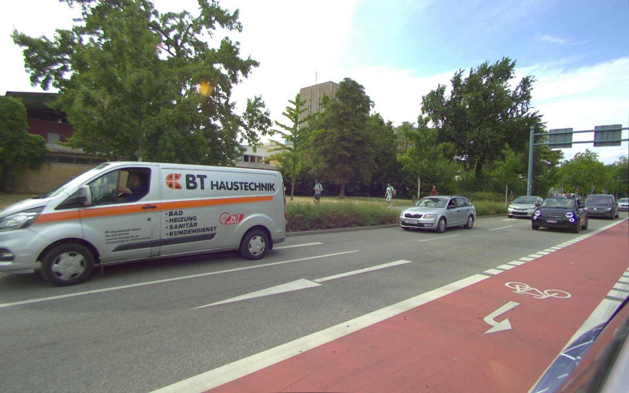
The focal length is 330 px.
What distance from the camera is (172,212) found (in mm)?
5915

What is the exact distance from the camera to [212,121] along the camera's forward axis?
1975 centimetres

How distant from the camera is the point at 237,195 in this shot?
22.2 feet

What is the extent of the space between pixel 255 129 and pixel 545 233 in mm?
16616

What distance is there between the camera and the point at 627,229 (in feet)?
49.6

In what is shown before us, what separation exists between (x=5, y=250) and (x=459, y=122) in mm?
50423

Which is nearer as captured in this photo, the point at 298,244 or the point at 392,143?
the point at 298,244

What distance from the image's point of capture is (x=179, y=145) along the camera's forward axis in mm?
16256

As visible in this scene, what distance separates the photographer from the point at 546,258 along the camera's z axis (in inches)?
305

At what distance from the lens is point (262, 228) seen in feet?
23.7

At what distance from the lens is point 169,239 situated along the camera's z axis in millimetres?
5918

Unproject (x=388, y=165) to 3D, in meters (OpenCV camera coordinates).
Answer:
(9.37, -3.19, 39.18)

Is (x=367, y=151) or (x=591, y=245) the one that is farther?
(x=367, y=151)

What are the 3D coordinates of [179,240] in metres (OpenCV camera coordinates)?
(-2.40, 0.84, 5.96)

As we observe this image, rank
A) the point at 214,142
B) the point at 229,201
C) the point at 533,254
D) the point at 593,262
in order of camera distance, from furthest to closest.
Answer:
the point at 214,142 > the point at 533,254 > the point at 593,262 > the point at 229,201

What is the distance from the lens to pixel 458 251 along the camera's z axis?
27.8 feet

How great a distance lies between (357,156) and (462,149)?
937 inches

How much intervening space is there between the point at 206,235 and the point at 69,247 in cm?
212

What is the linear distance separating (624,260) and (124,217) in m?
10.7

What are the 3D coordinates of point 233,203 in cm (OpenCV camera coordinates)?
(-158, 22, 670)

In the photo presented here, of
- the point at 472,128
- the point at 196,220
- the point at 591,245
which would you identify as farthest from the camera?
the point at 472,128

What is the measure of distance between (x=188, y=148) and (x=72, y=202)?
1000cm

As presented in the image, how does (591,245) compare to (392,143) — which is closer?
(591,245)
